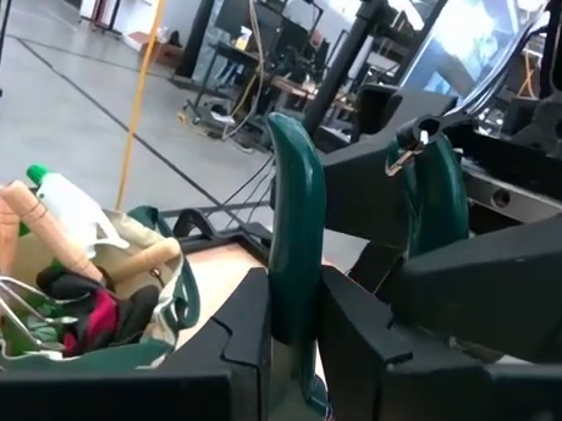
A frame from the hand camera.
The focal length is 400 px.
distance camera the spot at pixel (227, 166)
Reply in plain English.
The distance between the lens and the spot at pixel (227, 166) is 3846 millimetres.

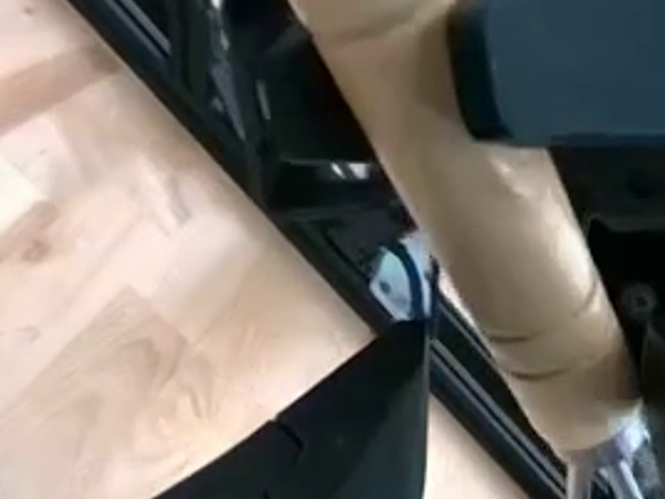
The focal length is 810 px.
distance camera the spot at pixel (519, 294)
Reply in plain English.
The distance between the lens and the spot at pixel (519, 294) is 88 millimetres.

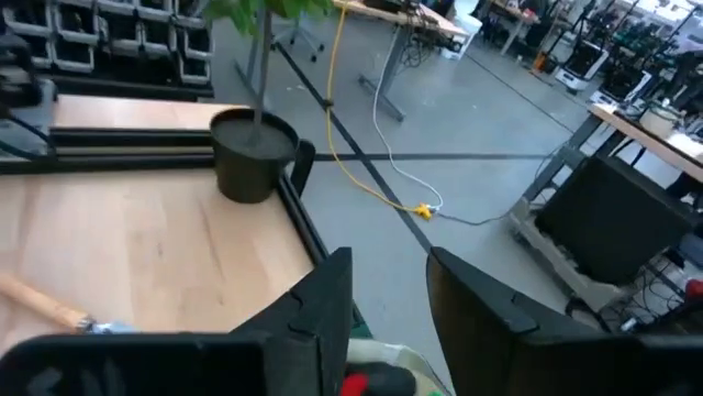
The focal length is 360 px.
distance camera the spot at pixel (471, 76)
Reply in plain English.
The distance between the lens and the spot at pixel (471, 76) is 4710 millimetres.

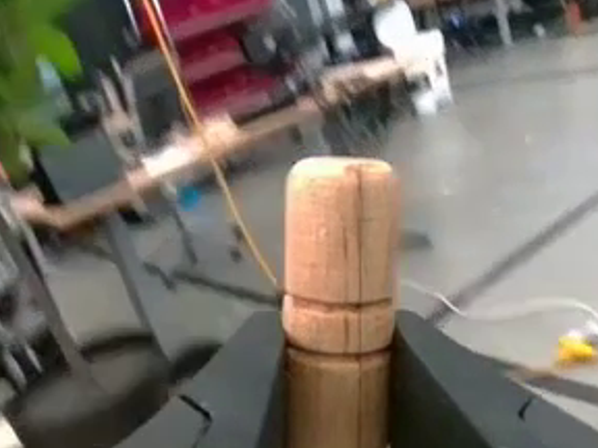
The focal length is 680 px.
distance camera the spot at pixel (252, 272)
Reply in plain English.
The distance between the lens and the spot at pixel (252, 272) is 3233 millimetres.

